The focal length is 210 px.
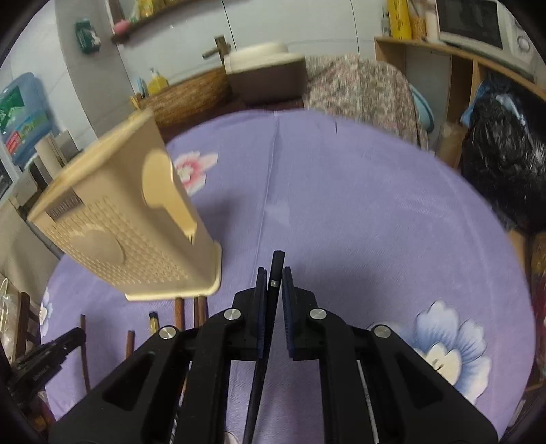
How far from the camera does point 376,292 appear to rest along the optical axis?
0.148m

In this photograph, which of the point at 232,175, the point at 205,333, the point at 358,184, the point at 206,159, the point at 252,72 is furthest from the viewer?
the point at 252,72

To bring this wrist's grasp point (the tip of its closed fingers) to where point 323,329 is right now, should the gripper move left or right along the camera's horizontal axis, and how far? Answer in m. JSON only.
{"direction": "right", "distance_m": 0.017}

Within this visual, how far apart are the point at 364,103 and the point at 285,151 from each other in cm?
39.8

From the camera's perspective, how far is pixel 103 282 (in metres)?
0.210

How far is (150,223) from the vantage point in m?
0.109

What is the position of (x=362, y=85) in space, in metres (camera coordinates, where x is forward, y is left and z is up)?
(0.474, -0.257, 0.390)

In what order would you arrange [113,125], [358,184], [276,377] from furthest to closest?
1. [113,125]
2. [358,184]
3. [276,377]

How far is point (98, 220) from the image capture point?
0.094 metres

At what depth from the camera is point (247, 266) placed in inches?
7.54

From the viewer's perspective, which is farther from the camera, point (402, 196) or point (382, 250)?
point (402, 196)

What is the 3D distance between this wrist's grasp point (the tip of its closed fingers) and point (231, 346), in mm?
69

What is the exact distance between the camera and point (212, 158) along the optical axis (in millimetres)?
346

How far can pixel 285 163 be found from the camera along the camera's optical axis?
28.5 cm

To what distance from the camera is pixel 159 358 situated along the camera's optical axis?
49 mm

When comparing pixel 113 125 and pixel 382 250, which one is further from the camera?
pixel 113 125

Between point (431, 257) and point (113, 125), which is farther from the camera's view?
point (113, 125)

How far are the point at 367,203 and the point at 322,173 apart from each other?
73 mm

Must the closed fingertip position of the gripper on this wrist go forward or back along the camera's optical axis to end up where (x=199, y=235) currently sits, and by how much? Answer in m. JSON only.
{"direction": "forward", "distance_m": 0.044}

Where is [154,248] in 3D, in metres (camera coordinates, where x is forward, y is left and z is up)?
(0.122, 0.078, -0.019)

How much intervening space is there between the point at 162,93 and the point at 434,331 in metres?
0.776

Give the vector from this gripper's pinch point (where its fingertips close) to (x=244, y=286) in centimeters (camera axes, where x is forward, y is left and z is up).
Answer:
(4.9, 2.7, -2.2)

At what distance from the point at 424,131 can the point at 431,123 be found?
0.143 meters

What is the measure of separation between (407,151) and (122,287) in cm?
40.4

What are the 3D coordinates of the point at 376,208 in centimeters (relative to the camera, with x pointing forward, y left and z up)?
(20.3, -10.9, 1.3)

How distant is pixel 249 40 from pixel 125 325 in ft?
3.555

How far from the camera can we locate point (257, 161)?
0.999 ft
